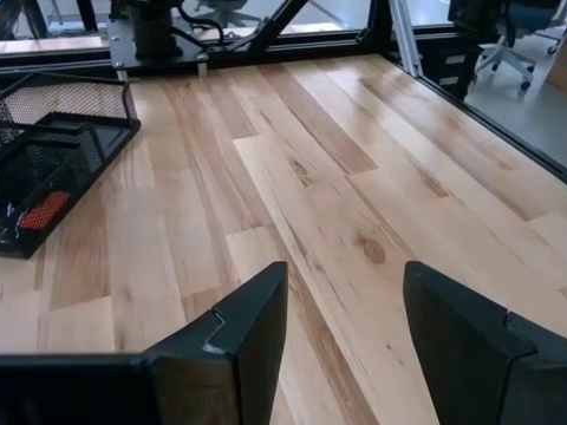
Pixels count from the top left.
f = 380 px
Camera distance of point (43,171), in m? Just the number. 0.360
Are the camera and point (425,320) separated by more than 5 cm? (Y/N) Y
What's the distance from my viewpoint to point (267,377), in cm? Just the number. 8.0
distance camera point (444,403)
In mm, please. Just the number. 78
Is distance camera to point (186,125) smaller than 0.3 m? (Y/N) N
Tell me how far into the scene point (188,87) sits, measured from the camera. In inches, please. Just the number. 21.0
